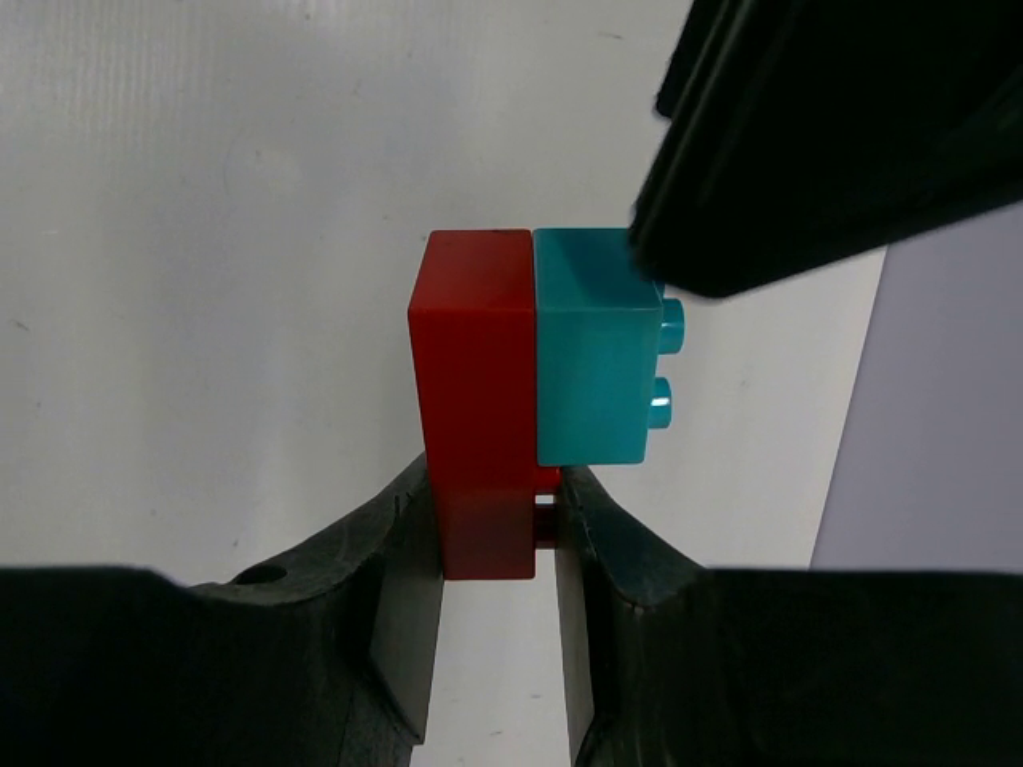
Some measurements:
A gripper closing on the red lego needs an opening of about 1.9 centimeters.
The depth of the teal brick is 9.5 centimeters.
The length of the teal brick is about 4.2 centimeters.
